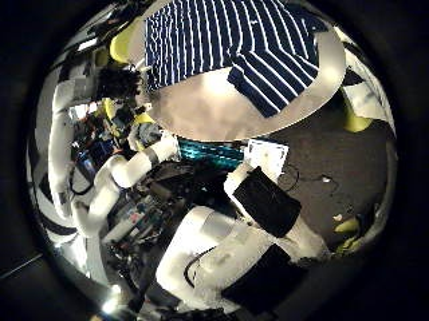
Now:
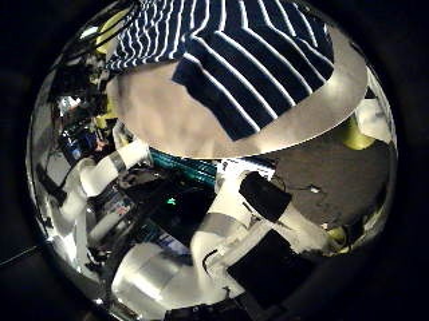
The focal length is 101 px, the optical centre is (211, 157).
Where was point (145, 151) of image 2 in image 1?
[175, 147]
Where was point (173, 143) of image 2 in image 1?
[214, 132]
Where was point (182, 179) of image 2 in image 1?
[212, 167]
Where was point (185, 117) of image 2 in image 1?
[226, 110]
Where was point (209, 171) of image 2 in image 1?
[236, 156]
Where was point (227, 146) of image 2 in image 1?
[257, 128]
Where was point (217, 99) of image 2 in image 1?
[251, 98]
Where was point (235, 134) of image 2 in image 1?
[264, 117]
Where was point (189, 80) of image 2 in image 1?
[236, 86]
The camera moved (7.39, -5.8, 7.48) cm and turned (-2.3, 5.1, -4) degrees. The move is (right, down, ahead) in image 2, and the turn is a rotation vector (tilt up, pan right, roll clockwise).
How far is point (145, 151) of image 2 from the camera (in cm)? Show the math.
Match in image 1: (175, 147)
Lens distortion: too large to triangulate
Depth by eye ≈ 41.7 cm
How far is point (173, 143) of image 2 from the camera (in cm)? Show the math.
Match in image 1: (214, 132)
Lens distortion: small
With the camera's turn undone = (214, 132) rotated by (2.3, -5.1, 4) degrees = (207, 128)
Parallax in x = 207 - 173 = 34 px
Pixels from centre = 207 - 211 = -4 px
Depth = (focal length × move right - pixels from centre × move ahead) / parallax = (101 × 7.39 - (-4) × 7.48) / 34 = (746.39 - (-29.92)) / 34 = 776.31 / 34 = 22.8 cm
